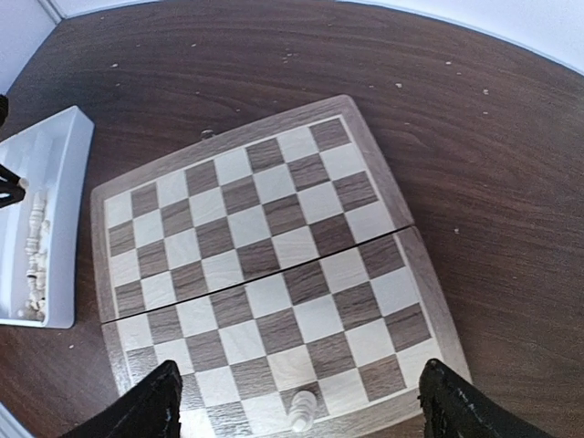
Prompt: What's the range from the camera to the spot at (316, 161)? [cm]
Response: 26.4 centimeters.

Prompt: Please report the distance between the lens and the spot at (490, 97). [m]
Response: 0.302 meters.

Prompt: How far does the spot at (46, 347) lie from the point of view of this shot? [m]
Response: 0.253 meters.

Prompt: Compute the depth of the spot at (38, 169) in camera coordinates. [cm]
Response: 31.5 centimeters.

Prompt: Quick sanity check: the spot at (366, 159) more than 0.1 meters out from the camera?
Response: Yes.

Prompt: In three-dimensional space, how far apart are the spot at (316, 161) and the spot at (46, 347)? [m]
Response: 0.364 meters.

